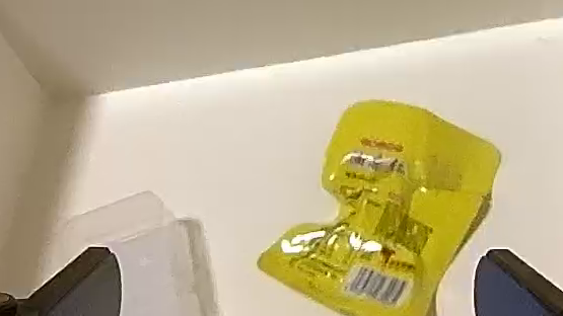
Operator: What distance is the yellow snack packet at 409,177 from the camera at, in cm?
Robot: 34.1 cm
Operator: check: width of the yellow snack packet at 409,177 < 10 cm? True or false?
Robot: True
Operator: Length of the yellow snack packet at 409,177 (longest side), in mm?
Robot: 102 mm
